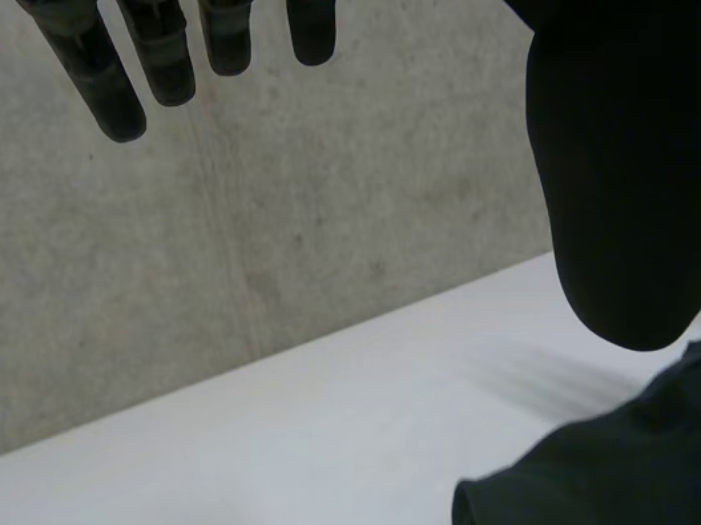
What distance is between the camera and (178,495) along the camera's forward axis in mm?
487

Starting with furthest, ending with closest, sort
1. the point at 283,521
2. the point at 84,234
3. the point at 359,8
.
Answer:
the point at 359,8
the point at 84,234
the point at 283,521

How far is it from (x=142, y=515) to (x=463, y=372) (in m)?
0.345

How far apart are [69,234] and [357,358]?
1.257 feet

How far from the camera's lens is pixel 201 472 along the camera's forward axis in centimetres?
51.0

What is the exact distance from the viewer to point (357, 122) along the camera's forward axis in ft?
2.489

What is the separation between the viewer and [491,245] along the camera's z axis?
35.24 inches

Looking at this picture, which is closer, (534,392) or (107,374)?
(534,392)

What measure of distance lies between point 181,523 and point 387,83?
62.4cm

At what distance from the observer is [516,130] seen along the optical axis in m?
0.890

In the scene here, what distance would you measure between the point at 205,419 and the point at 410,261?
392 mm

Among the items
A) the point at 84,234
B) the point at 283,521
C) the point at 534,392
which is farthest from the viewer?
the point at 84,234

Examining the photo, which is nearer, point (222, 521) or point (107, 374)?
point (222, 521)

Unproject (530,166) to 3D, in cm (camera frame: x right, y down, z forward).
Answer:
(31.0, -16.7, 91.3)

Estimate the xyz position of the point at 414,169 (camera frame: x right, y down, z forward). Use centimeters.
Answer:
(9.8, -14.4, 81.0)

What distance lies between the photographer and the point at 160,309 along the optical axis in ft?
2.192

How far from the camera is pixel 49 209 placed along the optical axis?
1.962 feet

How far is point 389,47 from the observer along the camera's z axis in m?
0.766

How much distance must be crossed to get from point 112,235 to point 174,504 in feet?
1.077

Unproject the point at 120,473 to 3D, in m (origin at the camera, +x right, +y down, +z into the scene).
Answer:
(-0.241, 0.221, 0.538)

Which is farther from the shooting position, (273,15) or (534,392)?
(273,15)

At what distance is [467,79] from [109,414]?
2.347ft

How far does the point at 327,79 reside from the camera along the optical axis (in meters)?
0.731
